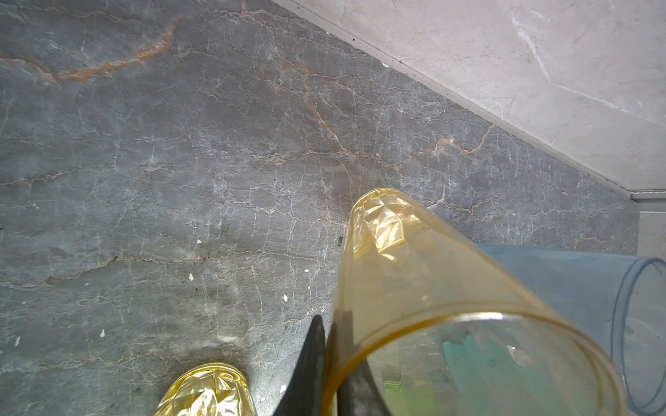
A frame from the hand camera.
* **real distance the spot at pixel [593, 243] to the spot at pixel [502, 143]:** 255 mm
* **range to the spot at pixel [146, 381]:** 160 mm
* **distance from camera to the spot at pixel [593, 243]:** 376 mm
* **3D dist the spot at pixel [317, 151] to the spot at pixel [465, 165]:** 183 mm
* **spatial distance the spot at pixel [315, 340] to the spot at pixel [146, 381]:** 164 mm
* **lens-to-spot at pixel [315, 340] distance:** 78 mm
